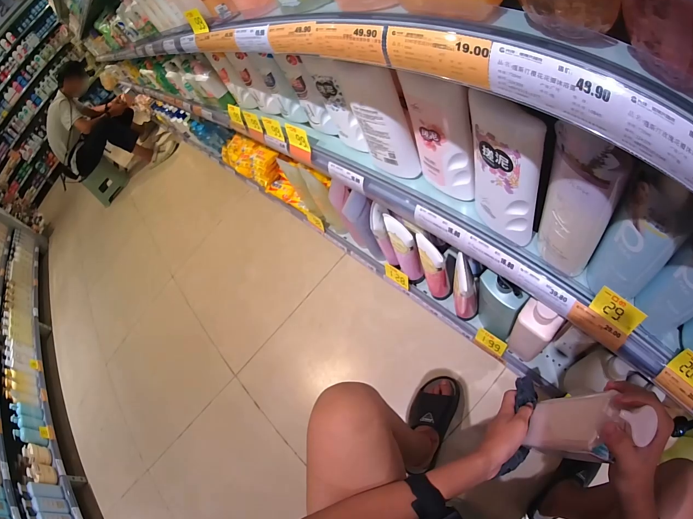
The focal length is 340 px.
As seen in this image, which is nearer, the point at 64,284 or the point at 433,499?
the point at 433,499

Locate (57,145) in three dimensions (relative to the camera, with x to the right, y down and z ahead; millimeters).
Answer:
(-1848, -743, 1483)

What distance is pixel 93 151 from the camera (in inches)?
66.55

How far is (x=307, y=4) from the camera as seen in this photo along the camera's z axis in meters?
0.274

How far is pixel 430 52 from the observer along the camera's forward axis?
0.211m

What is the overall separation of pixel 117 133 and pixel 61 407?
172.9 centimetres

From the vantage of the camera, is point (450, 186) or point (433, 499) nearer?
point (433, 499)

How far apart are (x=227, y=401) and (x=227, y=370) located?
10.7 centimetres

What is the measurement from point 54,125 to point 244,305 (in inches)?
70.22

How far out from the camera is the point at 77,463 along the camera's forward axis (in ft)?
3.435

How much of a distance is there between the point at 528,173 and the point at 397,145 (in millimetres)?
211

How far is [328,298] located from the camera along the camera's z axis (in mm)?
1036

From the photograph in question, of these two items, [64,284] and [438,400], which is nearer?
[438,400]

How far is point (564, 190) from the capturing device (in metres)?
0.265

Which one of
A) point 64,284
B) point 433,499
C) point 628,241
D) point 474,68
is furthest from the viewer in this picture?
point 64,284

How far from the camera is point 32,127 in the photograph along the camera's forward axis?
2855 millimetres

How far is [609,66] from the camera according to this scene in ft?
0.412

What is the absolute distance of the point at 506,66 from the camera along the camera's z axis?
0.573 feet

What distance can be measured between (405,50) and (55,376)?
2269 mm

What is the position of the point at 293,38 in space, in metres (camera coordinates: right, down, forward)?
(-0.054, -0.238, 0.303)

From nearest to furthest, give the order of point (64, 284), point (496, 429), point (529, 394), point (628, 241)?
1. point (628, 241)
2. point (496, 429)
3. point (529, 394)
4. point (64, 284)

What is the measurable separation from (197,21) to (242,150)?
0.722 m

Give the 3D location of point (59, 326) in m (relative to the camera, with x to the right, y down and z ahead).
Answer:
(-1.911, 0.454, 1.625)
